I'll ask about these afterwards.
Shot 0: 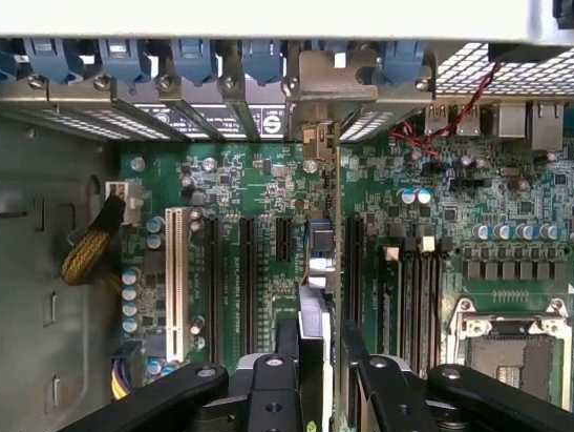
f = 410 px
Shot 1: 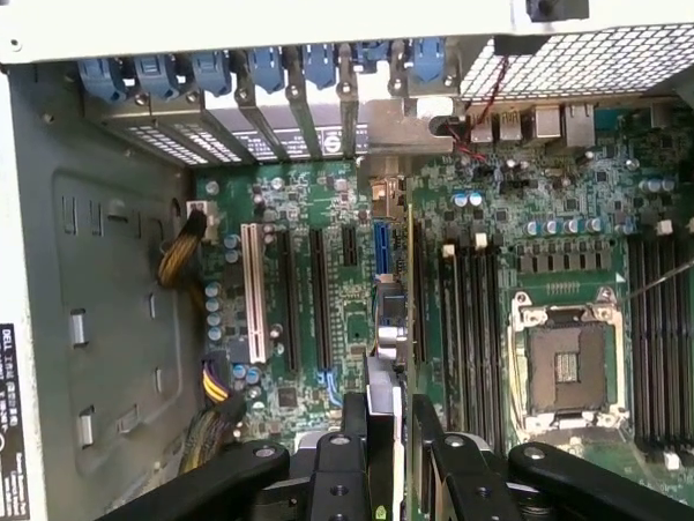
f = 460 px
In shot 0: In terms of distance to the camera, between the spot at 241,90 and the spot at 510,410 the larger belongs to the spot at 241,90.
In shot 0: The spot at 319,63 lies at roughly 124mm from the camera.
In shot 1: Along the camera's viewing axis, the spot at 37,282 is 151mm out.
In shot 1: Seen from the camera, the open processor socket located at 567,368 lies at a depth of 290mm.
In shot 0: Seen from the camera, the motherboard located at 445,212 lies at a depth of 243mm.
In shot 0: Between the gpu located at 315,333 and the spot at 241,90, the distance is 80mm.
